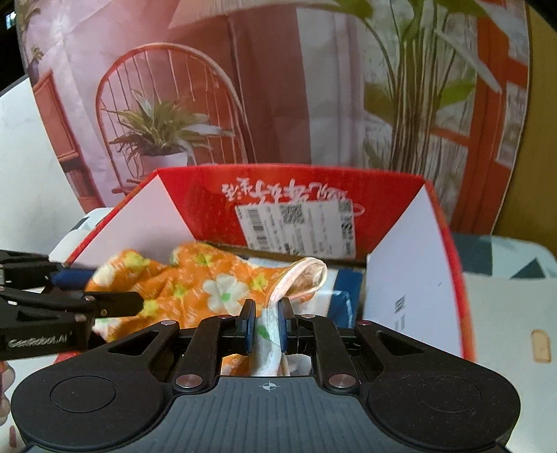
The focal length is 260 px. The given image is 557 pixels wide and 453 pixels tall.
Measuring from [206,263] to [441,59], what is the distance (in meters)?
0.421

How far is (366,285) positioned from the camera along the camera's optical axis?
0.255 meters

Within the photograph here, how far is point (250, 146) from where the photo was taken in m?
0.470

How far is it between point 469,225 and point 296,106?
0.398m

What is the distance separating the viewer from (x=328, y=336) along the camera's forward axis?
0.080 metres

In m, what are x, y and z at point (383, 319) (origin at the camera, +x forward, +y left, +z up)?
(0.193, -0.094, -0.062)

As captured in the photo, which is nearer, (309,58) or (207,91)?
(309,58)

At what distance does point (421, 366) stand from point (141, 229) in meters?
0.289

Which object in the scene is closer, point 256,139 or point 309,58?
point 309,58

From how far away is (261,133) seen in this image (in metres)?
0.445

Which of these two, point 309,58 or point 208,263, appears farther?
point 309,58

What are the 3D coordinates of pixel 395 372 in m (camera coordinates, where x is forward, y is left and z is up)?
(0.056, -0.033, -0.033)

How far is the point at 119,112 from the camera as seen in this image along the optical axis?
0.476m

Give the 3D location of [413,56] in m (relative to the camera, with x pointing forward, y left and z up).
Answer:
(0.261, -0.210, 0.271)

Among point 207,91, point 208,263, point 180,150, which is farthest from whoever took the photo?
point 180,150

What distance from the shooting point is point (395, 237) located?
23.1cm

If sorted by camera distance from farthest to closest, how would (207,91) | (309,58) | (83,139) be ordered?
(83,139) → (207,91) → (309,58)

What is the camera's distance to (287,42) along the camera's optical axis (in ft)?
1.017

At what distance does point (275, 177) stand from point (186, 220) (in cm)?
14.5

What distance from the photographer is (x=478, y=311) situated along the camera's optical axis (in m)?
0.222

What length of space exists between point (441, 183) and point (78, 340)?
0.512 metres

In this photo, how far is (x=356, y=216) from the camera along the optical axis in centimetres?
25.2

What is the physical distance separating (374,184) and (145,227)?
249mm
